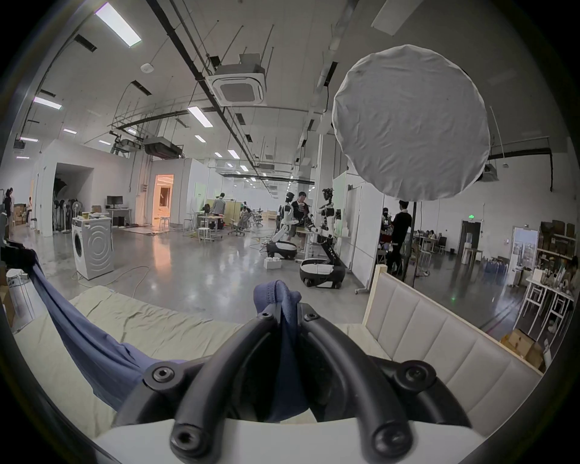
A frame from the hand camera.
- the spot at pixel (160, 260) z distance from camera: 9 feet
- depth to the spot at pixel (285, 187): 23 feet
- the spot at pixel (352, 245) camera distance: 11 feet
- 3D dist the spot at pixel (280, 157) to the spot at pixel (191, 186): 13 feet
